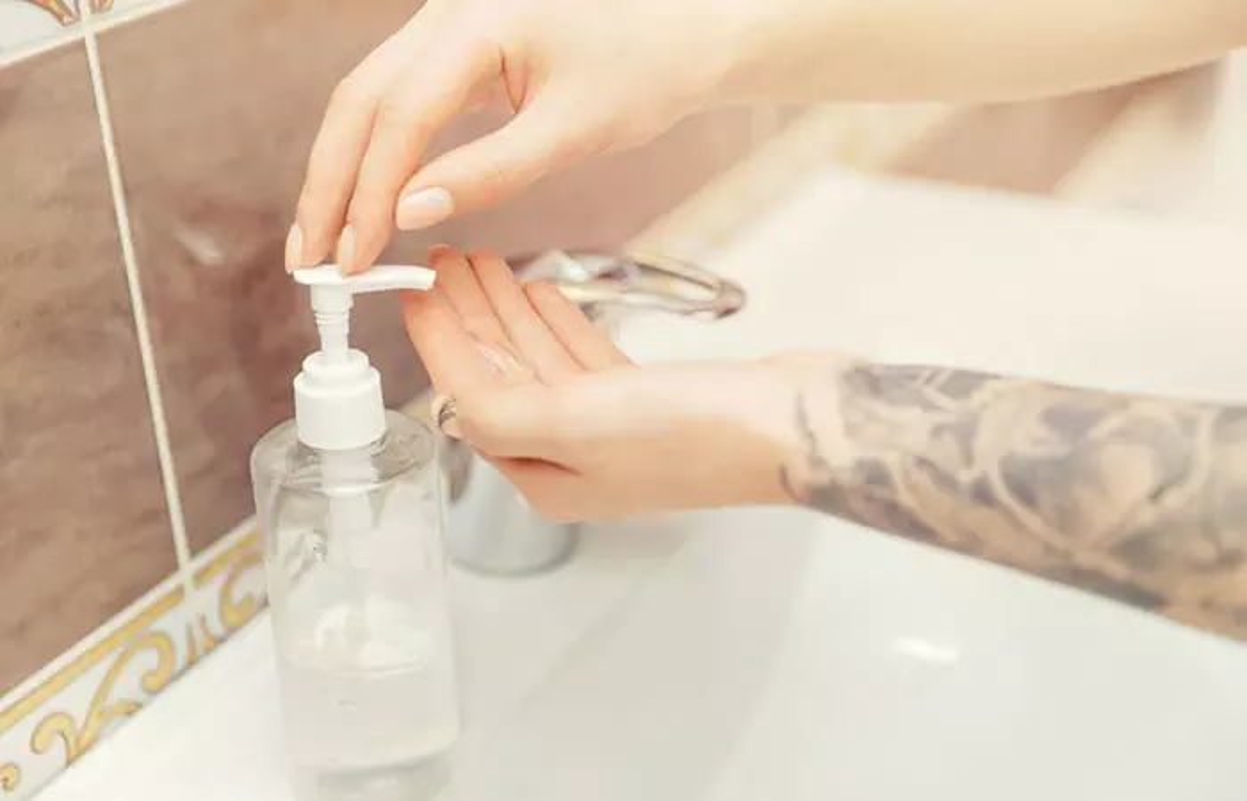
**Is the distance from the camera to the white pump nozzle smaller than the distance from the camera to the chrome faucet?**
yes

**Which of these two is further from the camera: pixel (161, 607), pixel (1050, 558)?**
pixel (161, 607)

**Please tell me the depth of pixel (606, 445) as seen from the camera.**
81.6 cm

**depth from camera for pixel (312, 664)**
83.9 cm

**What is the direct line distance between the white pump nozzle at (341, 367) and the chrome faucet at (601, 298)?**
15.9 cm

